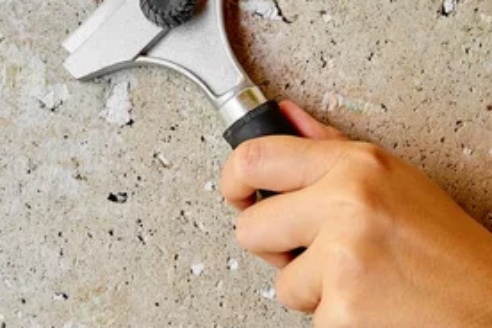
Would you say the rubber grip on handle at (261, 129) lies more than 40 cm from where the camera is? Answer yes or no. yes
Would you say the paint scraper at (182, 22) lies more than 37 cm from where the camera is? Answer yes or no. yes
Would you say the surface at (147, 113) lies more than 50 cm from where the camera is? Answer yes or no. yes
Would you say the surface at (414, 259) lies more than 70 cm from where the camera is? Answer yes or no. no
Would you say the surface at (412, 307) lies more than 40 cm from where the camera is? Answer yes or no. yes
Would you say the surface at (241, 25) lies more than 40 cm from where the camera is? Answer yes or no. yes
